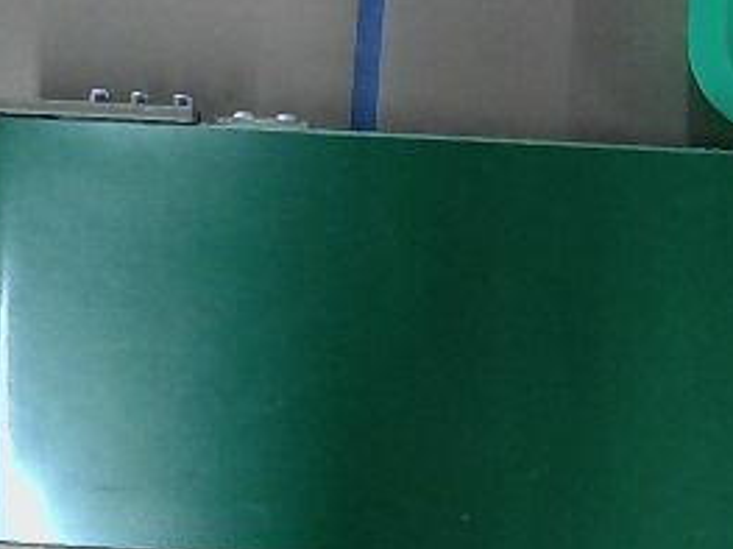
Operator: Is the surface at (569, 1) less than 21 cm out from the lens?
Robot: No.
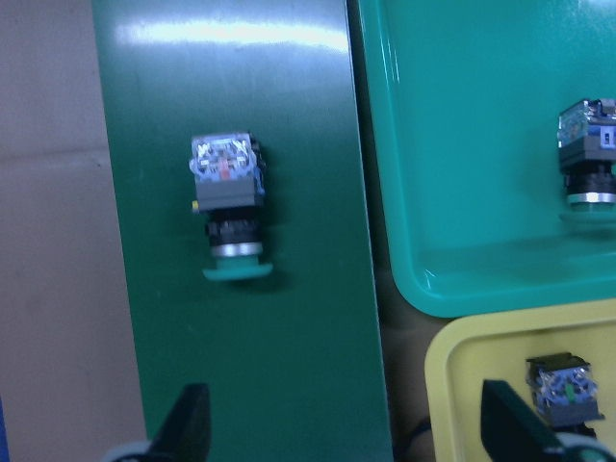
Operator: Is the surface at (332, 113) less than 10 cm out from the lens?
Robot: No.
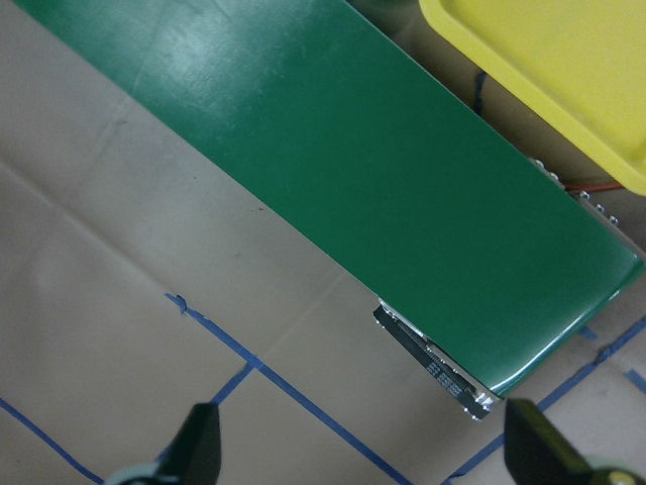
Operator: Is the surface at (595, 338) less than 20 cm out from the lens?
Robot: No.
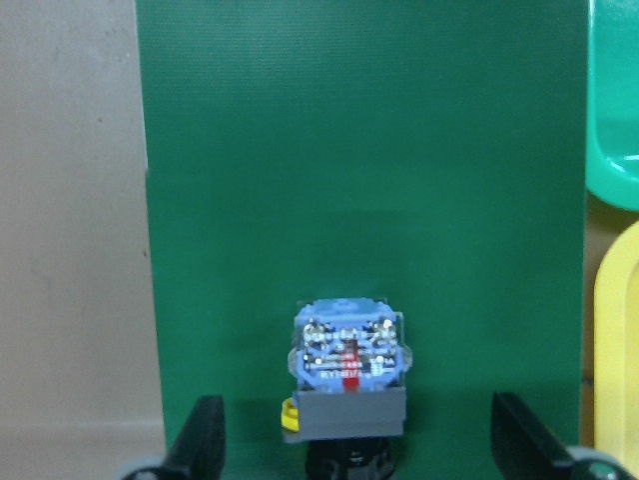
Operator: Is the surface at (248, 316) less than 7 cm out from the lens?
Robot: No.
